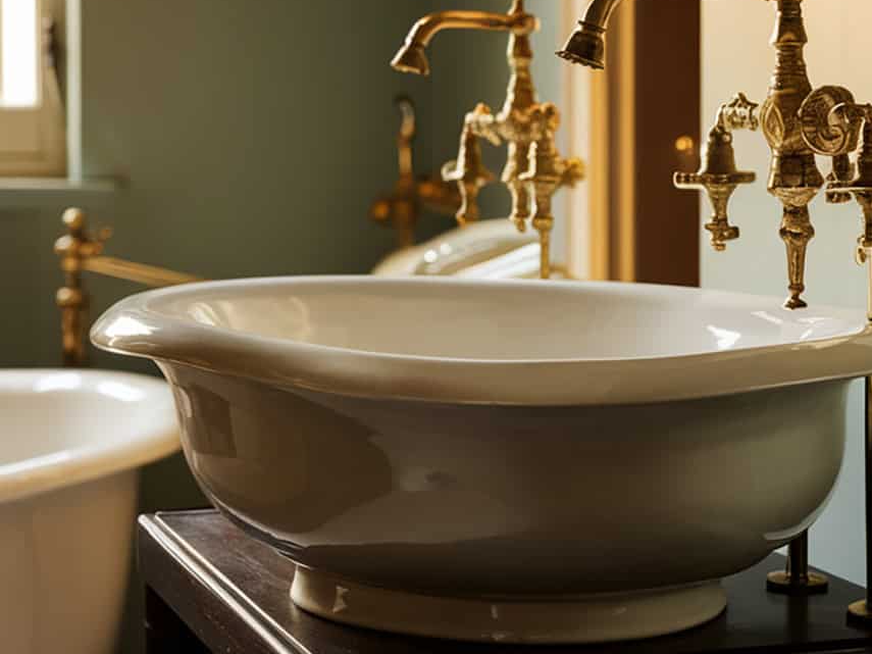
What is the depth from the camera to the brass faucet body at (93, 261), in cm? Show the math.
Edges: (80, 207), (80, 367)
Actual size parallel to the image plane ≈ 23.5 cm
Size in the image = 367 − 207 = 160 px
Focal length ≈ 1810 px
Depth = focal length × actual size ÷ size in the image = 1810 × 23.5 ÷ 160 = 265.8 cm
